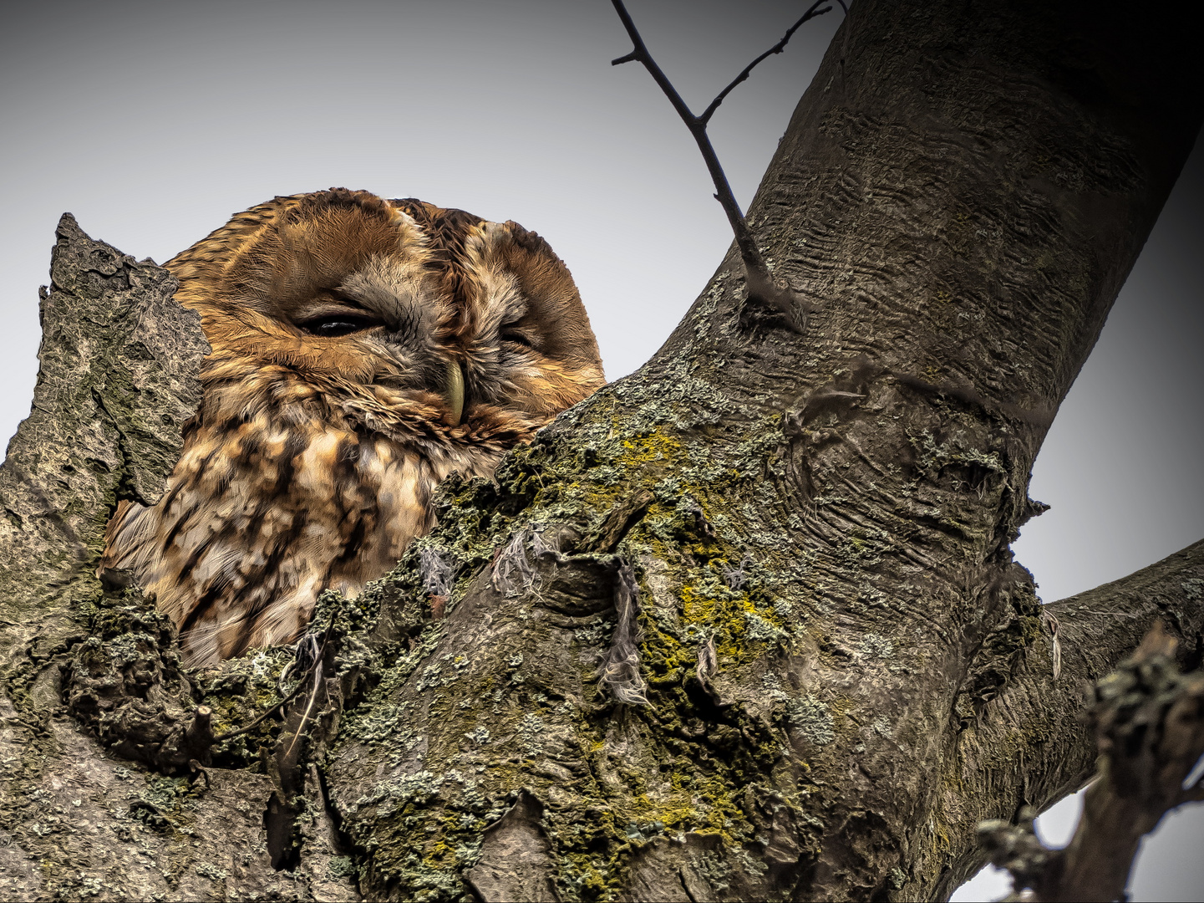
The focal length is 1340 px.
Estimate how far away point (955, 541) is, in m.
0.437
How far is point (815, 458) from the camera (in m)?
0.443
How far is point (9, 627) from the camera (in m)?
0.412
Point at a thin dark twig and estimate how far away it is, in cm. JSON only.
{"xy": [291, 692], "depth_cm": 41.8}
